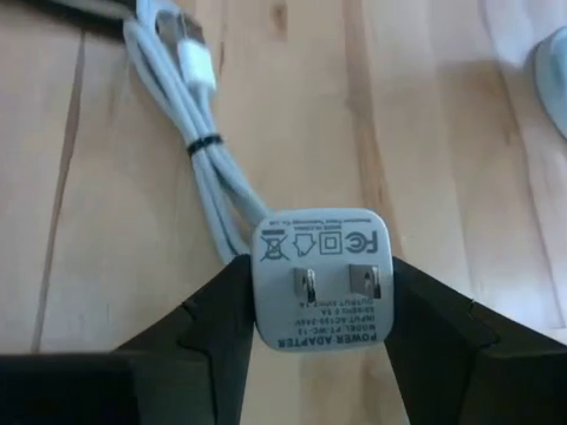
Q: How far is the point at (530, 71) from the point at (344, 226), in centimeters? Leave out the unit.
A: 23.1
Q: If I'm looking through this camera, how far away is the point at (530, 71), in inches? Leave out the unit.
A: 9.6
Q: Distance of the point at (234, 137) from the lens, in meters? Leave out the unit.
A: 0.157
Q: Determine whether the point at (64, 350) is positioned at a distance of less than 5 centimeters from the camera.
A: No
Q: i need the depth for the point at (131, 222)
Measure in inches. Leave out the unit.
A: 5.3
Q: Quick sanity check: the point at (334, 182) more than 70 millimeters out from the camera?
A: Yes
